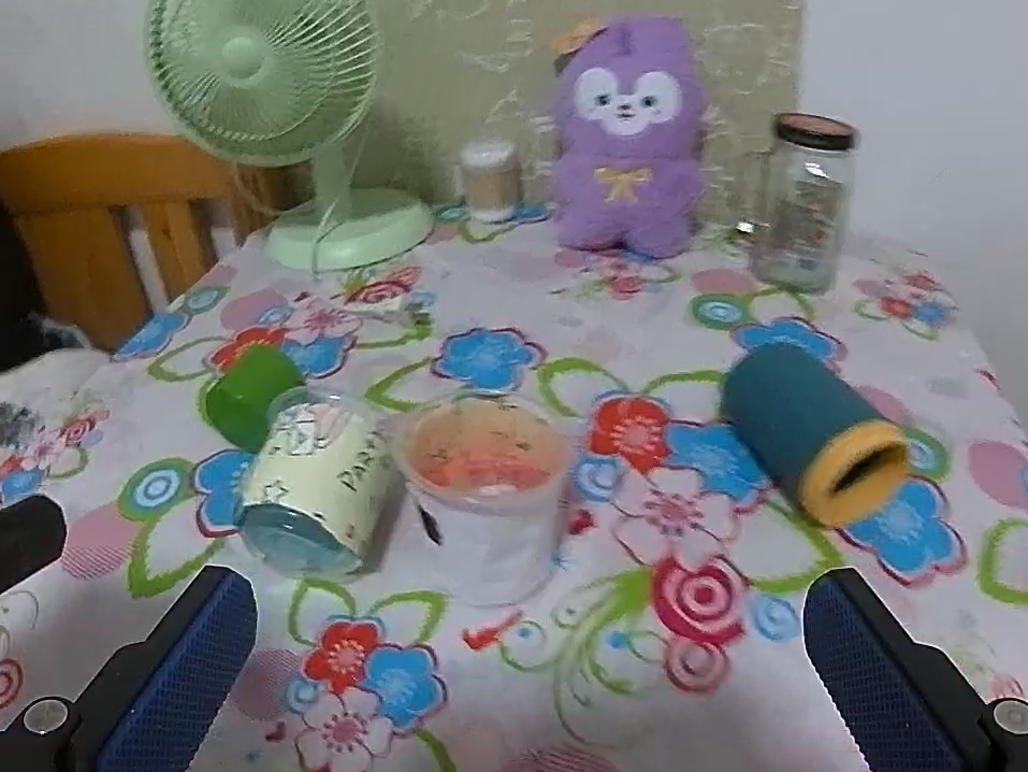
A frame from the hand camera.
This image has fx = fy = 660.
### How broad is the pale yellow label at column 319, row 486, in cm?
6.3 cm

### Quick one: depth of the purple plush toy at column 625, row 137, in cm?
54.0 cm

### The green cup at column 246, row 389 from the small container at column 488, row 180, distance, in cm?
37.1 cm

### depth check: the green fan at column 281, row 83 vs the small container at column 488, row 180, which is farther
The small container

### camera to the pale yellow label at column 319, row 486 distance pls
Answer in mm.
282 mm

